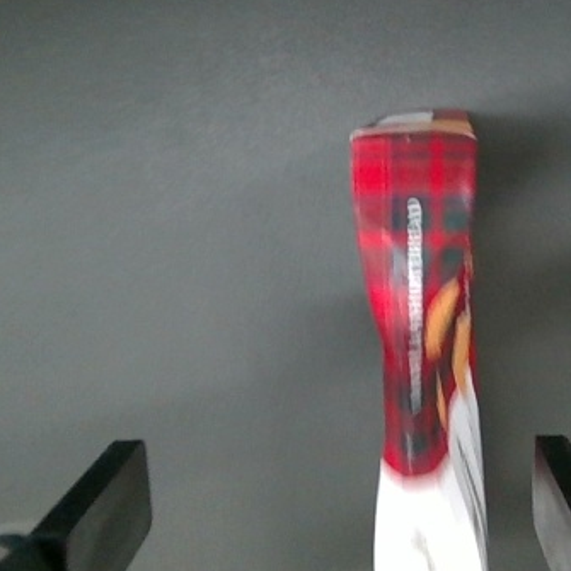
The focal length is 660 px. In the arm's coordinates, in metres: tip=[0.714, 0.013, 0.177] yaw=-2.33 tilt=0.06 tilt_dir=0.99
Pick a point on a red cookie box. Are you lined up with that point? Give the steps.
Red cookie box: at (425, 322)
Where the gripper would land: (378, 276)
Offset right in the picture ≈ 0.023 m
Offset up in the picture ≈ 0.011 m (measured in the arm's xy plane; from this camera angle, the point appears below the landing spot)
Picture right, in the arm's axes = (cos(yaw), sin(yaw)) = (cos(-2.33), sin(-2.33)) = (-0.688, -0.725)
Picture up, in the arm's axes = (-sin(yaw), cos(yaw)) = (0.725, -0.688)
Move = offset right × picture right + offset up × picture up = 0.023 × (-0.688, -0.725) + 0.011 × (0.725, -0.688) = (-0.008, -0.024) m
New position = tip + move = (0.714, 0.013) + (-0.008, -0.024) = (0.706, -0.011) m
Distance to move = √((-0.008)² + (-0.024)²) = 0.025 m
Lined up (within 0.02 m)? 0.025 ≥ 0.02, so no
